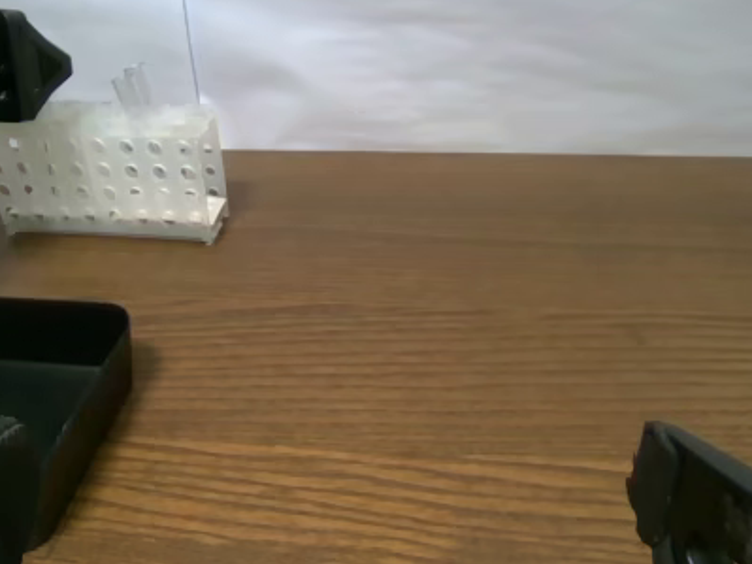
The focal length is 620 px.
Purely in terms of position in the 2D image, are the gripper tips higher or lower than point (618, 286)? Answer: lower
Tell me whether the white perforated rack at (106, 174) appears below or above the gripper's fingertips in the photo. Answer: above
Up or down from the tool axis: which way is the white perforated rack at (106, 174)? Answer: down
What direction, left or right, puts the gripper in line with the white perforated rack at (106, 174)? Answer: left
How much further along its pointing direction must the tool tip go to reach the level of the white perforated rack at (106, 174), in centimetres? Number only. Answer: 36.5
